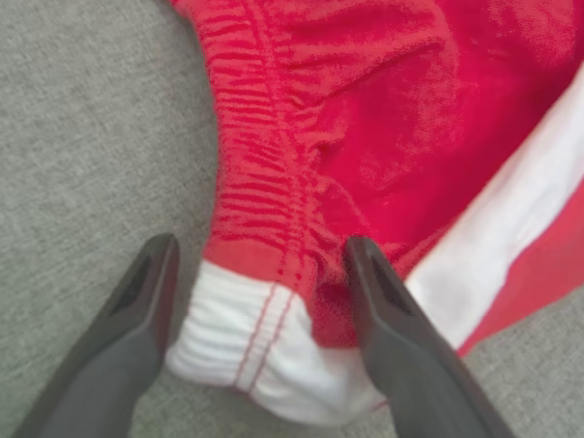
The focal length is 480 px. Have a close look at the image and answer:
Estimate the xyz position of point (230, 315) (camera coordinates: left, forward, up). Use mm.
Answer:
(11, 83, -17)

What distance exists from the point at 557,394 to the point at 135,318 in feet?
0.36

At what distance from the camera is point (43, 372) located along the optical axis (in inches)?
3.60

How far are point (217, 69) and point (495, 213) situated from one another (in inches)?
2.62

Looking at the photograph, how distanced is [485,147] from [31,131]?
0.355 ft

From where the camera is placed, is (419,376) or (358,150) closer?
(419,376)

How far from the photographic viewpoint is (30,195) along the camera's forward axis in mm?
101

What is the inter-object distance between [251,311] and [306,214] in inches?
0.86

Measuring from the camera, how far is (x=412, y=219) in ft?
0.38

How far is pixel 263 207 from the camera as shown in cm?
8.9

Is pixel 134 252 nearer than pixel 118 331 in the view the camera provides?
No

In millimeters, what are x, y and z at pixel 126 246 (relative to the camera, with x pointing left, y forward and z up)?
(37, 103, -6)

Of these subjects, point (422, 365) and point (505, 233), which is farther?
point (505, 233)

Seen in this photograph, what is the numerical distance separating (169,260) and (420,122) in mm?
64

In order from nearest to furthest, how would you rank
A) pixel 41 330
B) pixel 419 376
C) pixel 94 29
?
1. pixel 419 376
2. pixel 41 330
3. pixel 94 29

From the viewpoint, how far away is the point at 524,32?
11.4 centimetres

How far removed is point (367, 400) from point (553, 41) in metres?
0.10

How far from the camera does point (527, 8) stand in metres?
0.11

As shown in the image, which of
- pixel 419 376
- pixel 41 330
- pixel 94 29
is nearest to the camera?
pixel 419 376

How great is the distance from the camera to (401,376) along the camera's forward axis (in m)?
0.08

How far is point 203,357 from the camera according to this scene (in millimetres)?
85

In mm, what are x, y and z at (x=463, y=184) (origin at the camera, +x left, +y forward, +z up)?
(-41, 116, 8)

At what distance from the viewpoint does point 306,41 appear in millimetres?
107
